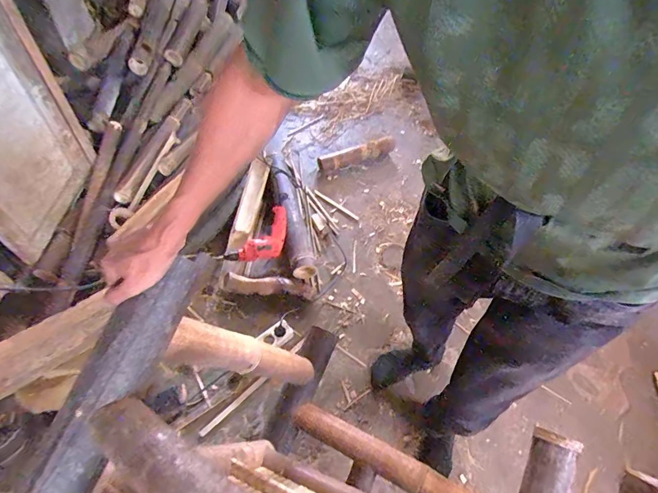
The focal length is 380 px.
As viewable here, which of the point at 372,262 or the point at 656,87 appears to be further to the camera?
the point at 372,262

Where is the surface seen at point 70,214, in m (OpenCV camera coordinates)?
(-0.842, -0.105, 1.241)

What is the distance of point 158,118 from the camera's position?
1.640 m

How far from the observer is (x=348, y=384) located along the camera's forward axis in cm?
109.4

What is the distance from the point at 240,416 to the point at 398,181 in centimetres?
105.7

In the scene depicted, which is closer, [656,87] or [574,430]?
[656,87]

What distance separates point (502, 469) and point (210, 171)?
41.26 inches

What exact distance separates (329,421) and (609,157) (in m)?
0.828

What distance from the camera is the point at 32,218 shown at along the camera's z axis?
3.696ft

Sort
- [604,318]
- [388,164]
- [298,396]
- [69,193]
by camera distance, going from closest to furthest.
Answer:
1. [604,318]
2. [298,396]
3. [69,193]
4. [388,164]

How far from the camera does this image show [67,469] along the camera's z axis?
43.3 centimetres

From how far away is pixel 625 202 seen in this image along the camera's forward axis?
24.2 centimetres

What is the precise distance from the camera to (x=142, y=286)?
1.530 ft

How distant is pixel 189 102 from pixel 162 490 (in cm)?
158.2

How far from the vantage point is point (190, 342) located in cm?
54.4

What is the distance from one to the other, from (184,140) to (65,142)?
43.6 centimetres

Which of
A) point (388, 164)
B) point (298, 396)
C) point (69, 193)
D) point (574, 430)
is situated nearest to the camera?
point (298, 396)

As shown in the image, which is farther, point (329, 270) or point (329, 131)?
point (329, 131)

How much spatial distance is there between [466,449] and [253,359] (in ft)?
2.293

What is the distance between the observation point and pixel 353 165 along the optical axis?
161.0 cm

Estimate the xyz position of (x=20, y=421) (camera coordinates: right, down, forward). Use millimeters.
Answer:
(-805, 456, 977)

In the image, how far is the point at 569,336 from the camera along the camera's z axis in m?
0.476

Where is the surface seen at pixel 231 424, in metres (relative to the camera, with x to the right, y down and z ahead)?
(-0.263, 0.481, 1.021)
